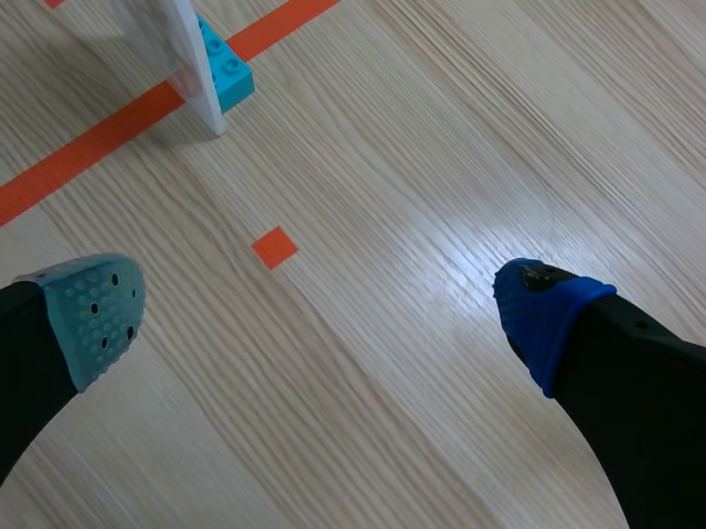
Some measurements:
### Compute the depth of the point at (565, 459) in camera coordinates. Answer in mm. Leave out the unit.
249

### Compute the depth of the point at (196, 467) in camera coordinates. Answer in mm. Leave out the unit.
225

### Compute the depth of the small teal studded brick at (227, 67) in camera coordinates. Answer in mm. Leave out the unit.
246

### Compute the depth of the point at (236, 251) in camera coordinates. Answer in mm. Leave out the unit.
249

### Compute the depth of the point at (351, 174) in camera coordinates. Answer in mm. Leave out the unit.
267

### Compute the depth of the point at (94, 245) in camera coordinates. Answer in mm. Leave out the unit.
240

